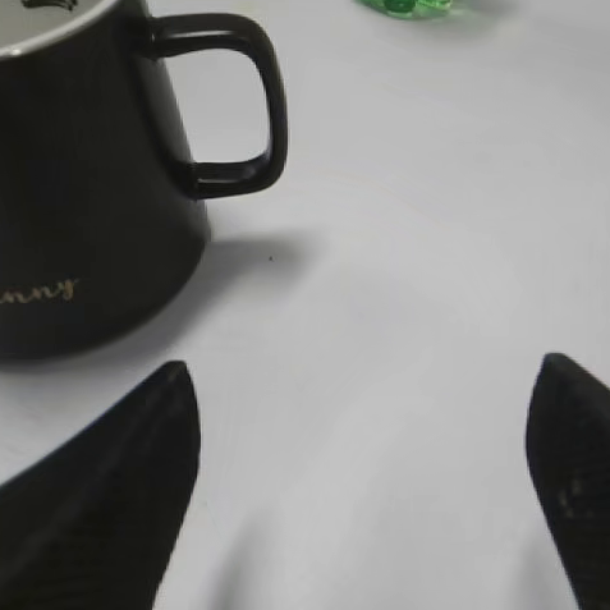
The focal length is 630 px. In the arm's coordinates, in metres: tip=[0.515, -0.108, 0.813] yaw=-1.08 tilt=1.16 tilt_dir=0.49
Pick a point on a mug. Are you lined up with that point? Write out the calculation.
Mug: pixel (64, 214)
Going straight down, the gripper lands at: (361, 505)
Offset right in the image ≈ -0.071 m
Offset up in the image ≈ 0.052 m
Image right, in the arm's axes = (cos(yaw), sin(yaw)) = (cos(-1.08), sin(-1.08)) = (0.471, -0.882)
Image up, in the arm's axes = (-sin(yaw), cos(yaw)) = (0.882, 0.471)
Move = offset right * image right + offset up * image up = -0.071 * (0.471, -0.882) + 0.052 * (0.882, 0.471) = (0.012, 0.087) m
New position = tip + move = (0.515, -0.108) + (0.012, 0.087) = (0.527, -0.021) m
Length of the move = sqrt(0.012^2 + 0.087^2) = 0.088 m
Lined up (within 0.02 m)? 0.088 >= 0.02, so no
